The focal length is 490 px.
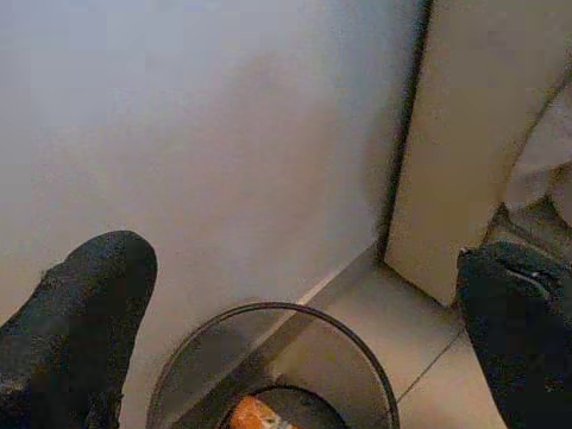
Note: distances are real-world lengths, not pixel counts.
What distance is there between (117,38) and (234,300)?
0.35 meters

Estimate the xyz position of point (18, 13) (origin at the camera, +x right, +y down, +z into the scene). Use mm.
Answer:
(-130, -98, 229)

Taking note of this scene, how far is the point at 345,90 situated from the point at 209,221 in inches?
7.29

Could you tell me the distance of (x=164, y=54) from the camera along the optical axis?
0.31 m

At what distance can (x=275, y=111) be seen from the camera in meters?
0.42

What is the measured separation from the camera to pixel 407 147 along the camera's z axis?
0.63 meters

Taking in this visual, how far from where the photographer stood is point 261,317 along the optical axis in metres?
0.59

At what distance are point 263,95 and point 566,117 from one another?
0.865 feet

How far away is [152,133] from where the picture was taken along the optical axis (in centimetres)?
33.6

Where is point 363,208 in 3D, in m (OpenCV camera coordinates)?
(0.109, -0.008, 0.694)

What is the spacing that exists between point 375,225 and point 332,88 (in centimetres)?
34.9

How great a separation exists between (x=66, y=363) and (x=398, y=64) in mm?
513

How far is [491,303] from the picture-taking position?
0.09 meters

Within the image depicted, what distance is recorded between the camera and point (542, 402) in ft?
0.24

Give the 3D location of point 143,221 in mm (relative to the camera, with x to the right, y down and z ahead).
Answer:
(-113, 6, 379)

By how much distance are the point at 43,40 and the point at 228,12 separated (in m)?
0.13

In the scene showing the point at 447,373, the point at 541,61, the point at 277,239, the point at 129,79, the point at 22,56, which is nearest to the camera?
the point at 22,56

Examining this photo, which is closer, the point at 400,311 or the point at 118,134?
the point at 118,134

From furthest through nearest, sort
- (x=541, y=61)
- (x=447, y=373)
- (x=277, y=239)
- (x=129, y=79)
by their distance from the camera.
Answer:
1. (x=447, y=373)
2. (x=277, y=239)
3. (x=541, y=61)
4. (x=129, y=79)

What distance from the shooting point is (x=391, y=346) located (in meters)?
0.77

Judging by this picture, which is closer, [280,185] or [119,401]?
[119,401]

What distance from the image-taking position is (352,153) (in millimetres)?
565

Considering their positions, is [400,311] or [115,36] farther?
[400,311]
